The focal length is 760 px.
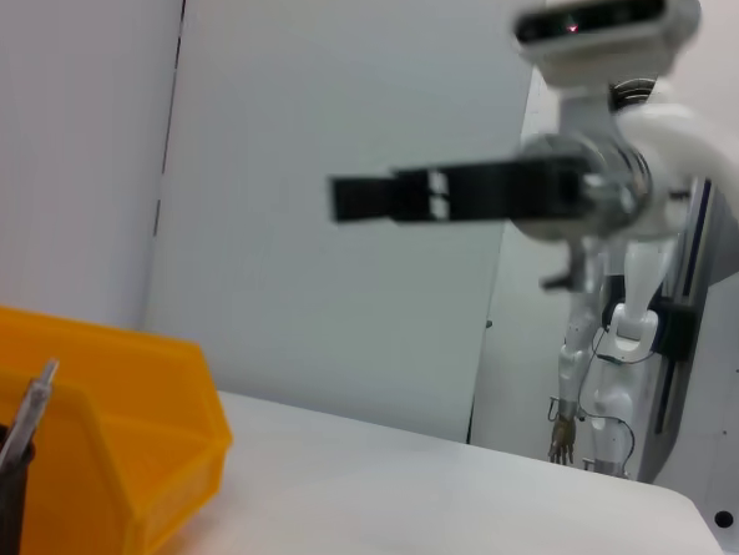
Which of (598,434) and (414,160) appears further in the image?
(598,434)

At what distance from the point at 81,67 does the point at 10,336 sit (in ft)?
0.929

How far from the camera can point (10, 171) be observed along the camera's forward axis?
24.49 inches

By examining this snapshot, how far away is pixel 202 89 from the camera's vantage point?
879 millimetres

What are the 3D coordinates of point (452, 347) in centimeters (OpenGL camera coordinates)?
(9.2, -7.7, -83.9)

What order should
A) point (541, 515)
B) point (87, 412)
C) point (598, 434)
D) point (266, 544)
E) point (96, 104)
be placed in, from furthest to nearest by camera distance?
1. point (598, 434)
2. point (96, 104)
3. point (541, 515)
4. point (266, 544)
5. point (87, 412)

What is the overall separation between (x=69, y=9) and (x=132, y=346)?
0.325m

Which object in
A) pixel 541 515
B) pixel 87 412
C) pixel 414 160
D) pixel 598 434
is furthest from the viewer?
pixel 598 434

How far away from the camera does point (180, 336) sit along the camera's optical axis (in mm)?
901

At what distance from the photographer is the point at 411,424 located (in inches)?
33.55

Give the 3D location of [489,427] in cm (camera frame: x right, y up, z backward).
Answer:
(41.8, -52.5, -268.0)

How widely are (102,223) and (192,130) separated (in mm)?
169

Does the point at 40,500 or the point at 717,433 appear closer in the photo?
the point at 40,500

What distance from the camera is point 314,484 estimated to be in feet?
2.048

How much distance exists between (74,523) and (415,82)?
584mm

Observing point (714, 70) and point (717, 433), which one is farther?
point (714, 70)

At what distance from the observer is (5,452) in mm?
328

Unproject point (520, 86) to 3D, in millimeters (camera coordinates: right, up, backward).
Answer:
(158, 201, -806)

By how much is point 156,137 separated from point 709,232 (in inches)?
59.91

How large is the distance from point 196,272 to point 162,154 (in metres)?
0.145

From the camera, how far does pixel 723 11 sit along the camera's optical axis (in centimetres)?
259.7

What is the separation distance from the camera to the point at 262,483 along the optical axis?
1.998 ft

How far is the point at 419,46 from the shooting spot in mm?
820
